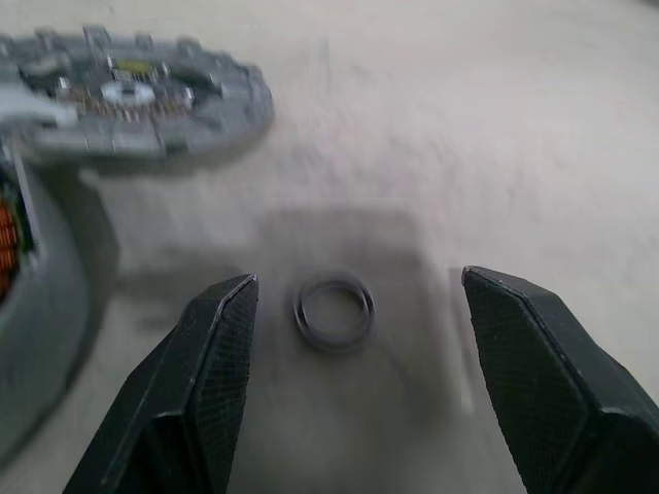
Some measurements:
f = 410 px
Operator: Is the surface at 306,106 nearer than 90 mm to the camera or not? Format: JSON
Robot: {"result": false}
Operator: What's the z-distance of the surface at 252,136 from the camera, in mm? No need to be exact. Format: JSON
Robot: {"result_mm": 146}
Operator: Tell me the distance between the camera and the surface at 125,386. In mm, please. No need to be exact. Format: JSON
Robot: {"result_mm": 63}
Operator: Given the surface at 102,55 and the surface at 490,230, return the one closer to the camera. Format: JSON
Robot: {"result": "surface at 490,230"}
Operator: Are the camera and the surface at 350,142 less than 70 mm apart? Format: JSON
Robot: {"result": false}
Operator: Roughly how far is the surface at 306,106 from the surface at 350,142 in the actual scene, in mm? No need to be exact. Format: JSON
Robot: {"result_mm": 26}
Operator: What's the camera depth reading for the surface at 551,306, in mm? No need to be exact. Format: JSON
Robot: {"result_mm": 74}
